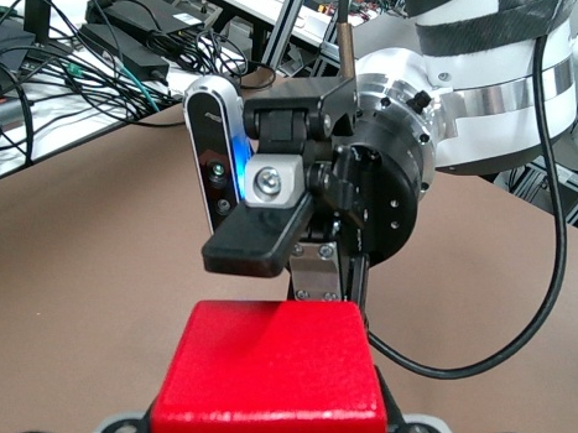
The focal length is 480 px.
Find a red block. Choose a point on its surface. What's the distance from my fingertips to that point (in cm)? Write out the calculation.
Where the fingertips would meet: pixel (278, 388), depth ~ 16.4 cm
Red block: pixel (270, 405), depth ~ 10.0 cm
Forward = object depth - fingertip depth = 10.0 - 16.4 = -6.4 cm
Right of the fingertips ~ 0.2 cm
Down from the fingertips ~ -2.1 cm
Straight-line distance = sqrt(forward**2 + right**2 + down**2) = sqrt((-6.4)**2 + 0.2**2 + (-2.1)**2) = 6.7 cm
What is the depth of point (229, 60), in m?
1.305
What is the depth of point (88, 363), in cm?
44.6
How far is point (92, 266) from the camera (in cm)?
54.4
